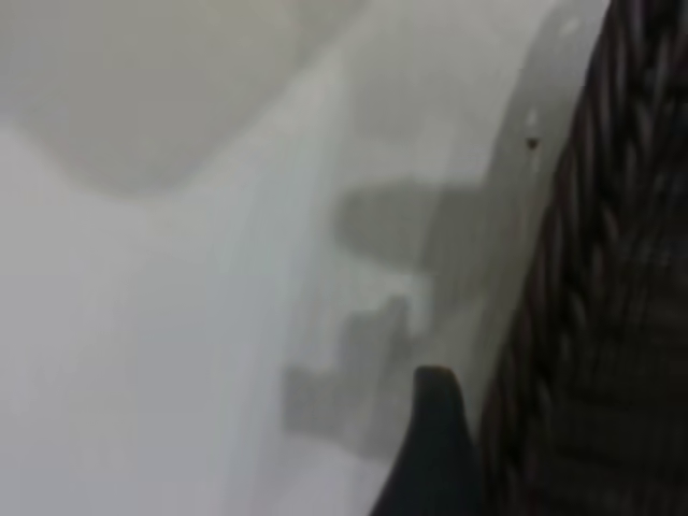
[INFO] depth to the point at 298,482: 26 centimeters
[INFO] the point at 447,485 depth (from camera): 9 centimeters
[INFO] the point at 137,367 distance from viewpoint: 27 centimeters
